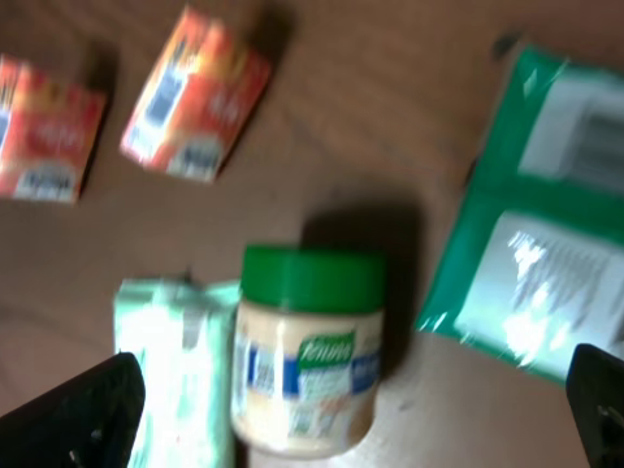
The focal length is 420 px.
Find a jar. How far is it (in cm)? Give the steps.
Pixel: (308, 323)
Endpoints: (235, 348), (379, 359)
Apparent size = sqrt((379 - 235)^2 + (359 - 348)^2) = 144 px
Actual size ≈ 6.2 cm
Distance from the camera = focal length * actual size / apparent size = 420 * 6.2 / 144 = 18.1 cm
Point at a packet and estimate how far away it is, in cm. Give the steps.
Pixel: (211, 73)
Endpoints: (160, 170), (232, 33)
Apparent size = sqrt((232 - 160)^2 + (170 - 33)^2) = 155 px
Actual size ≈ 7.6 cm
Distance from the camera = focal length * actual size / apparent size = 420 * 7.6 / 155 = 20.6 cm
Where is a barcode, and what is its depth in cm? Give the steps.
Pixel: (609, 155)
Endpoints: (599, 187), (618, 116)
Apparent size = sqrt((618 - 599)^2 + (187 - 116)^2) = 73 px
Actual size ≈ 3.2 cm
Distance from the camera = focal length * actual size / apparent size = 420 * 3.2 / 73 = 18.4 cm
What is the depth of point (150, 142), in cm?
20.5
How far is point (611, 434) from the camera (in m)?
0.08
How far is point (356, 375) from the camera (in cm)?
17.5
